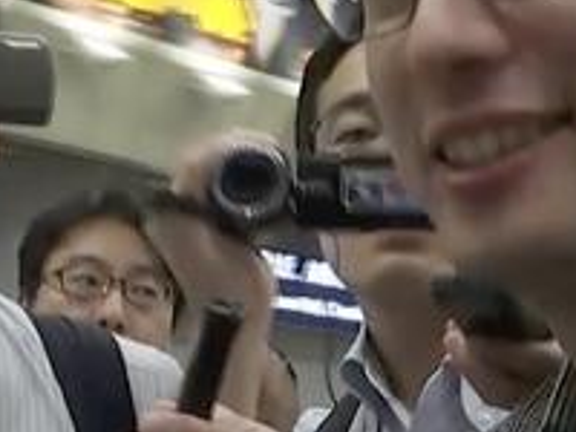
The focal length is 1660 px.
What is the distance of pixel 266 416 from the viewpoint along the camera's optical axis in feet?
6.88

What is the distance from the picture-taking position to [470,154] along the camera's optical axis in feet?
3.83

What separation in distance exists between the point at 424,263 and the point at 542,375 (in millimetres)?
413

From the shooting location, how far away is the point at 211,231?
5.47 ft

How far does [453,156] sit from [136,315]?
8.01 feet

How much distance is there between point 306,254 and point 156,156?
113cm

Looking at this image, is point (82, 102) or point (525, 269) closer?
point (525, 269)

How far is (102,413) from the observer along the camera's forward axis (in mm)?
1918

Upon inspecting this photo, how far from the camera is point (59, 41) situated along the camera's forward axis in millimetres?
7362

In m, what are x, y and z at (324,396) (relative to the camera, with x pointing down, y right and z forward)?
(1.05, 0.22, 9.85)

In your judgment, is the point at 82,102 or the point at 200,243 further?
the point at 82,102

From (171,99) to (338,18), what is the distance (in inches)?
254

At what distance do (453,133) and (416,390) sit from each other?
39.7 inches

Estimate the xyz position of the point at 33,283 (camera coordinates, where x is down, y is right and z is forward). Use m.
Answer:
(0.15, -0.58, 3.85)

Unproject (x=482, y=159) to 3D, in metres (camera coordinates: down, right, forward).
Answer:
(-0.04, 0.14, 1.16)

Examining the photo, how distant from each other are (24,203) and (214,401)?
6.68 m

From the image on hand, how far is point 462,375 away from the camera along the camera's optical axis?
6.19 feet

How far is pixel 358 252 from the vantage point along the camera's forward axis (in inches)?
80.8

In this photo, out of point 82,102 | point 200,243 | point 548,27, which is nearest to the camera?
point 548,27

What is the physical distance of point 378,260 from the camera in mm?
2034

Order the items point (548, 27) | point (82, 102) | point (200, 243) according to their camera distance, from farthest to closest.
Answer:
point (82, 102) > point (200, 243) > point (548, 27)

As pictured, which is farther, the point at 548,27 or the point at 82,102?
the point at 82,102

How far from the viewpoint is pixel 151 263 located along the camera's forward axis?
12.0 ft
